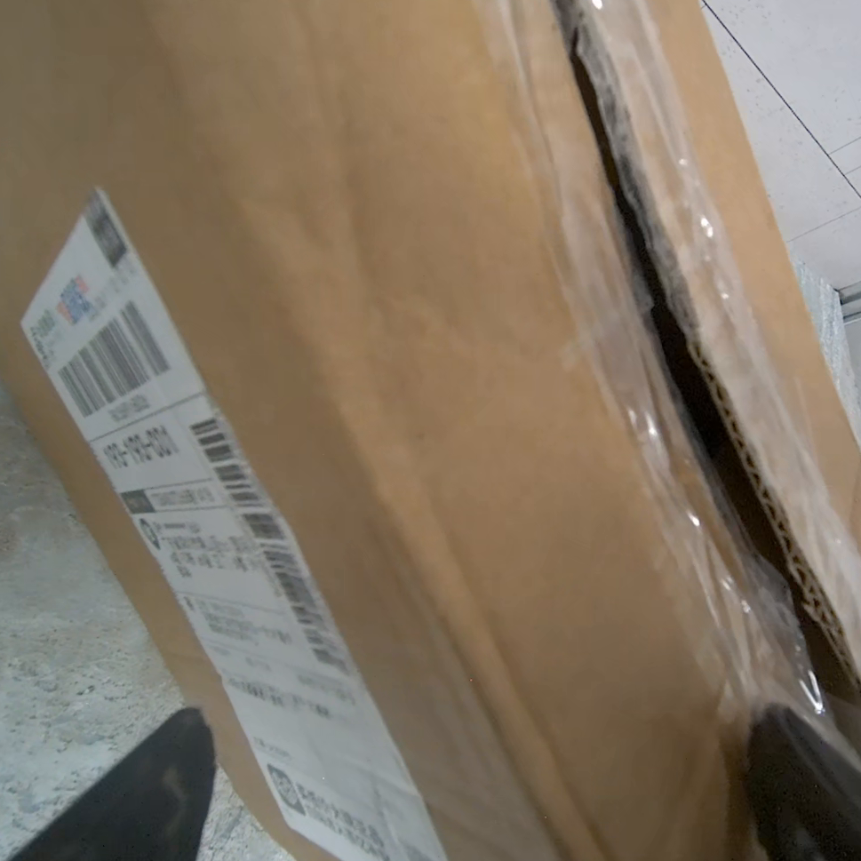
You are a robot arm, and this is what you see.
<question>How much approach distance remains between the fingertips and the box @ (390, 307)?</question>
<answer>0.6 centimetres</answer>
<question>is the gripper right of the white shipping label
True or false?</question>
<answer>True</answer>
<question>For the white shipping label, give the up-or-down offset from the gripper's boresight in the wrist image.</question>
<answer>5.1 centimetres up</answer>
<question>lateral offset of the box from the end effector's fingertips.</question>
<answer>0.9 centimetres left</answer>
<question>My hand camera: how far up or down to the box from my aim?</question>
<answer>6.5 centimetres up</answer>
